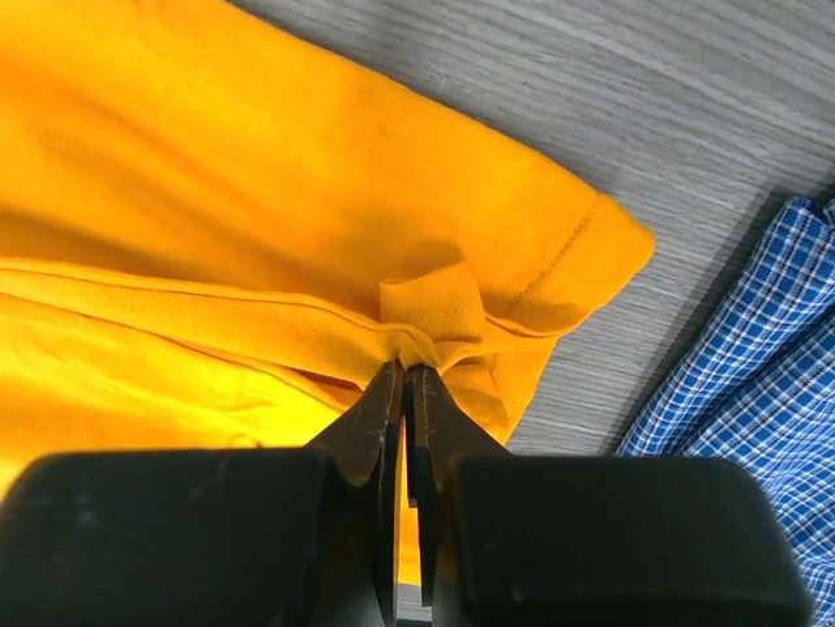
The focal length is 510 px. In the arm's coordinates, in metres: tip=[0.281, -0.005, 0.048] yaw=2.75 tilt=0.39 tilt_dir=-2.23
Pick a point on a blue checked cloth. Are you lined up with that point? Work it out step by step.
Blue checked cloth: at (749, 397)
Spot straight below the gripper: (407, 357)
Error right in the image ≈ 0.121 m
Error up in the image ≈ -0.024 m
Image right, in the arm's axes = (cos(yaw), sin(yaw)) = (cos(2.75), sin(2.75)) = (-0.924, 0.382)
Image up, in the arm's axes = (-sin(yaw), cos(yaw)) = (-0.382, -0.924)
Move = error right × image right + error up × image up = 0.121 × (-0.924, 0.382) + (-0.024) × (-0.382, -0.924) = (-0.103, 0.068) m
Target = tip + move = (0.281, -0.005) + (-0.103, 0.068) = (0.178, 0.063) m
Length of the move = √((-0.103)² + 0.068²) = 0.123 m
Lined up (within 0.02 m)? 0.123 ≥ 0.02, so no
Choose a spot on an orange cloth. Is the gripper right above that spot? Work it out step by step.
Orange cloth: at (244, 221)
Spot straight below the gripper: (407, 357)
Error right in the image ≈ -0.048 m
Error up in the image ≈ 0.035 m
Image right, in the arm's axes = (cos(yaw), sin(yaw)) = (cos(2.75), sin(2.75)) = (-0.924, 0.382)
Image up, in the arm's axes = (-sin(yaw), cos(yaw)) = (-0.382, -0.924)
Move = error right × image right + error up × image up = -0.048 × (-0.924, 0.382) + 0.035 × (-0.382, -0.924) = (0.031, -0.051) m
Target = tip + move = (0.281, -0.005) + (0.031, -0.051) = (0.312, -0.056) m
Length of the move = √(0.031² + (-0.051)²) = 0.060 m
Lined up (within 0.02 m)? 0.060 ≥ 0.02, so no
